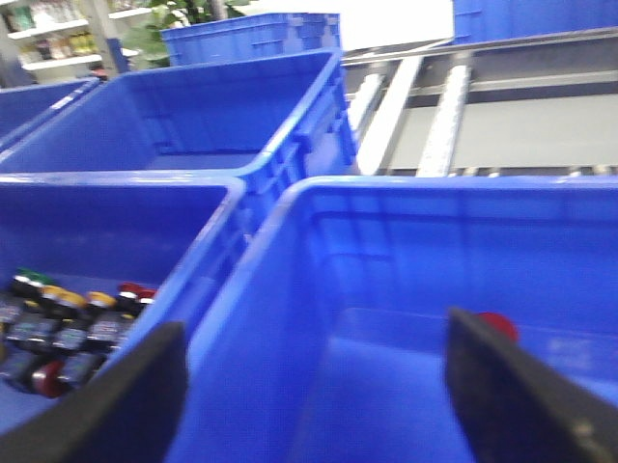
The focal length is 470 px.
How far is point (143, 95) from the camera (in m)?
0.81
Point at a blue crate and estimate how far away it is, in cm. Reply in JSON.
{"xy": [316, 351], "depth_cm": 43.1}
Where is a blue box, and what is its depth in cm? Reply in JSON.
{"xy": [271, 34], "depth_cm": 132.3}
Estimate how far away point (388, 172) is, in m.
0.69
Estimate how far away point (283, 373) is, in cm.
37.4
